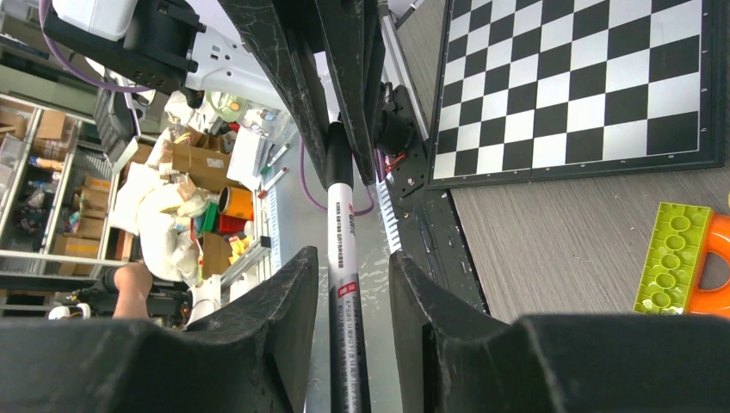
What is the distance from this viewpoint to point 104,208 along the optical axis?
3389 mm

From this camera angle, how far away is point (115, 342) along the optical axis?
33 millimetres

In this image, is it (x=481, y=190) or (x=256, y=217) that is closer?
(x=481, y=190)

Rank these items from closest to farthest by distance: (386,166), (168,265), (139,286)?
(386,166)
(139,286)
(168,265)

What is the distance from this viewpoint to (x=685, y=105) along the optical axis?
1.052ft

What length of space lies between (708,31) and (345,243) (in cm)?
39.8

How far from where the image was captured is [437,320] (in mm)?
76

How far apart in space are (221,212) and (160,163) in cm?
67.2

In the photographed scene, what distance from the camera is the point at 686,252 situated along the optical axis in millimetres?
296

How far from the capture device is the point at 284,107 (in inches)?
18.97

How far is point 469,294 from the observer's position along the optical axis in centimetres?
47.1

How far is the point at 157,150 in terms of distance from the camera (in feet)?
10.65

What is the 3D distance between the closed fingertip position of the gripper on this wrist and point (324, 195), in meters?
0.63

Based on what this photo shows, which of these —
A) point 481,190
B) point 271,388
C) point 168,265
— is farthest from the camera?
point 168,265

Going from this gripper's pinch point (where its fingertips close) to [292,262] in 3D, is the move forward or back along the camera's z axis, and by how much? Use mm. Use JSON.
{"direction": "back", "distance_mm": 25}

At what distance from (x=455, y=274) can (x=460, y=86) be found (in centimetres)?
26.1

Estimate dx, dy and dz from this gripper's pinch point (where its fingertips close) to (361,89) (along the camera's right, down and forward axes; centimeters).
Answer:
(0.3, -6.9, 0.6)

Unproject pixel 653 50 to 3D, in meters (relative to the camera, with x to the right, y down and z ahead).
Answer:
(0.276, -0.152, 0.347)

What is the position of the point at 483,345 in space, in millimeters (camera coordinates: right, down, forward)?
(14, 16, 43)

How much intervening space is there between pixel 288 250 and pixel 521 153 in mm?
560

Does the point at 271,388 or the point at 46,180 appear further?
the point at 46,180

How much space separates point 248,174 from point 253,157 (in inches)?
2.01

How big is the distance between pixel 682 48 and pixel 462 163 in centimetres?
23.9

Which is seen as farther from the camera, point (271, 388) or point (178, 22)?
point (178, 22)

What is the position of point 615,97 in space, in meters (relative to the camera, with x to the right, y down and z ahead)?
(0.252, -0.113, 0.365)

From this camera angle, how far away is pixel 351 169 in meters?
0.16

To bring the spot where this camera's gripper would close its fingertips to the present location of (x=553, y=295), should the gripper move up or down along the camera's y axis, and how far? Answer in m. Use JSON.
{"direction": "down", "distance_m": 0.072}
